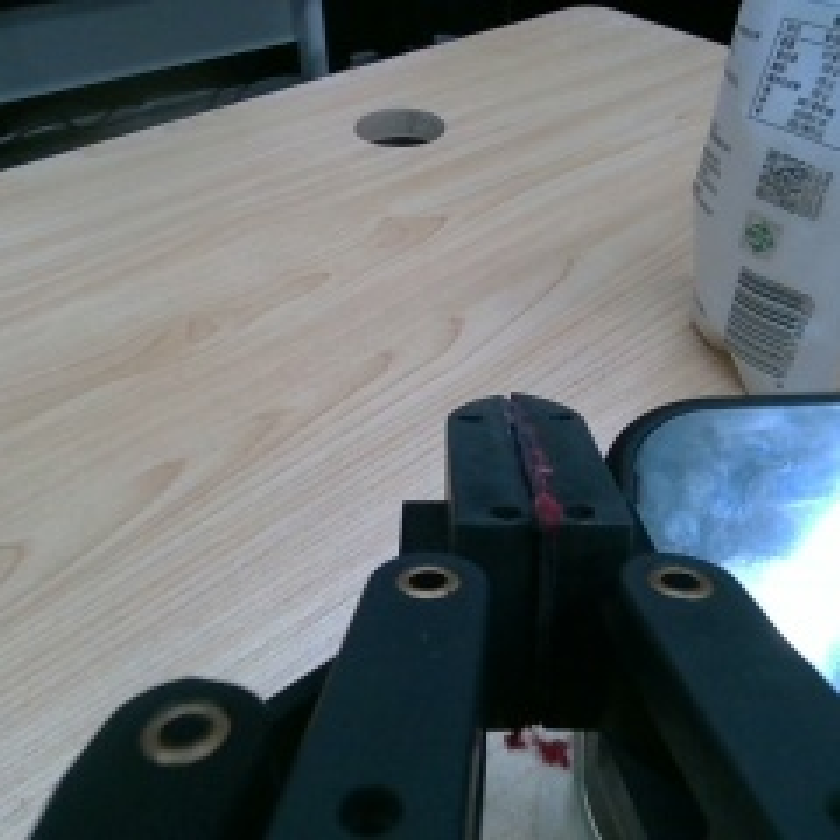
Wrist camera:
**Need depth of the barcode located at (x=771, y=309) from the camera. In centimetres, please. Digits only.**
24

